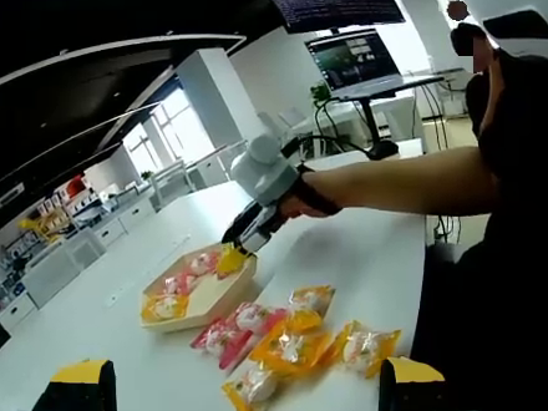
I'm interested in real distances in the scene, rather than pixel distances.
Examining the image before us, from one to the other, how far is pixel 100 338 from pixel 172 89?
5.536m

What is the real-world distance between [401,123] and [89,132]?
5.640m

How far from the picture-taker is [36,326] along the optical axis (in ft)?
1.737

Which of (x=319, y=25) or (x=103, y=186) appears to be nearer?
(x=319, y=25)

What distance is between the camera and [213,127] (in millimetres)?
4354

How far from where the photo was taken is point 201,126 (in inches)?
191.87

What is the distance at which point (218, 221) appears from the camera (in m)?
0.706

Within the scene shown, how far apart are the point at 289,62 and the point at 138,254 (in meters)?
4.558

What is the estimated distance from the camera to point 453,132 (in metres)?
2.867

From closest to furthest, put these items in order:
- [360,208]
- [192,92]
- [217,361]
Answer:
[217,361], [360,208], [192,92]

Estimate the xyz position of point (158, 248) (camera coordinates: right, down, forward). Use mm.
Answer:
(-335, 121, 711)

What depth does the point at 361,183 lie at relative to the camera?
34.1 cm

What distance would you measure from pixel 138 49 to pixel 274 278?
13.010 feet

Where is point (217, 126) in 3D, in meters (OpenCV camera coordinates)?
(-0.942, -1.371, 4.315)

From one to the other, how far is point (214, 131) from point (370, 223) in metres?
4.361

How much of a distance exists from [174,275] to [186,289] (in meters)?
0.052

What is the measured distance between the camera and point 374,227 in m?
0.376

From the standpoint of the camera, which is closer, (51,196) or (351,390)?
(351,390)

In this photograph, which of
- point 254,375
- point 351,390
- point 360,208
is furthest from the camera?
point 360,208

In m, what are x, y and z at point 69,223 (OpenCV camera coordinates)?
(-5.793, 0.352, 5.839)

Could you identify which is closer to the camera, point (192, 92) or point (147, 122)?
point (192, 92)

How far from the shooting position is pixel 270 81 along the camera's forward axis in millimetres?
4598

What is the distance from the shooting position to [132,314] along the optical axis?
41.0 centimetres
